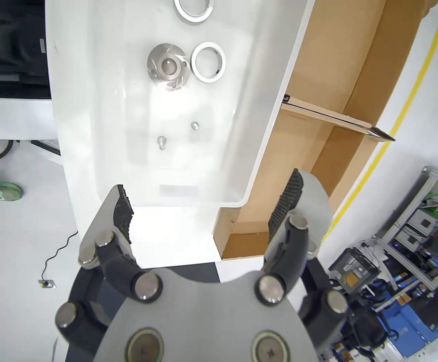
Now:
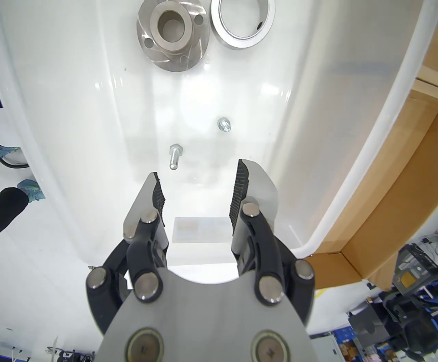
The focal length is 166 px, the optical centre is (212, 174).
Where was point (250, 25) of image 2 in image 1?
[212, 71]
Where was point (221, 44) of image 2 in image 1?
[196, 79]
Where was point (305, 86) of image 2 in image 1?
[243, 107]
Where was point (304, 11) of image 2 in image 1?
[242, 66]
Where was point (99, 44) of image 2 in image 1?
[121, 67]
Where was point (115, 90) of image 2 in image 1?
[126, 96]
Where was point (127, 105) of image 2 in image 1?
[132, 106]
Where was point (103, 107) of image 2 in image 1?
[116, 106]
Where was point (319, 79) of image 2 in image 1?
[249, 104]
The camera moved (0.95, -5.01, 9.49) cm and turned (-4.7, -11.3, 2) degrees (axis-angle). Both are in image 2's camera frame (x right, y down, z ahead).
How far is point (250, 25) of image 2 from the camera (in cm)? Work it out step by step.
In image 1: (212, 71)
Lens distortion: too large to triangulate
Depth ≈ 13.2 cm
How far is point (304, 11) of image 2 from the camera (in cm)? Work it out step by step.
In image 1: (242, 66)
Lens distortion: too large to triangulate
Depth ≈ 12.7 cm
